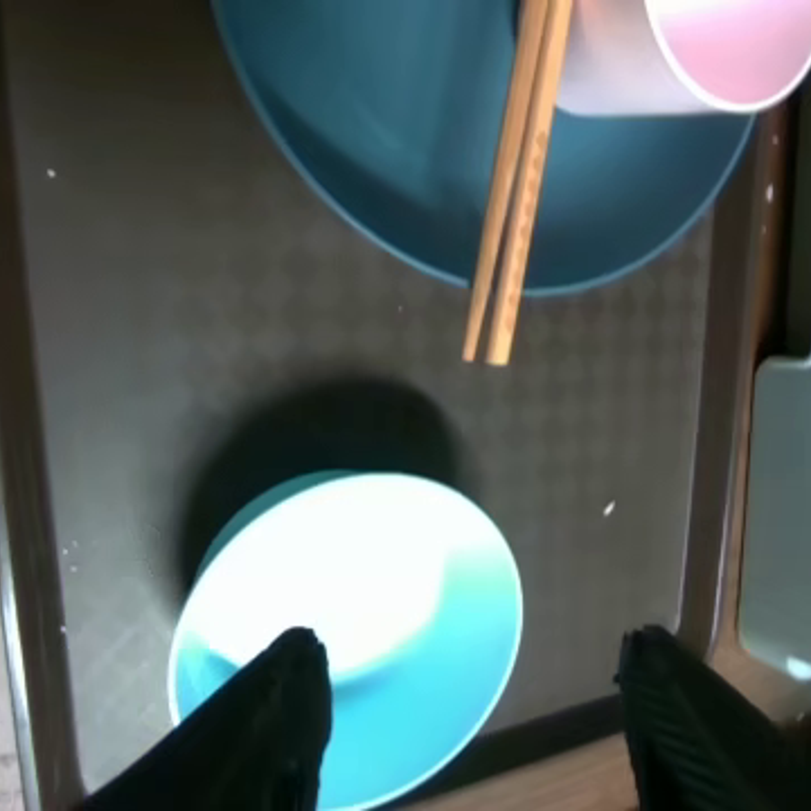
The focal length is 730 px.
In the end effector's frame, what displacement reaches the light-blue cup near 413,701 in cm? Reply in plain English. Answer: 2.0 centimeters to the left, 15.2 centimeters down and 13.0 centimeters forward in the hand's frame.
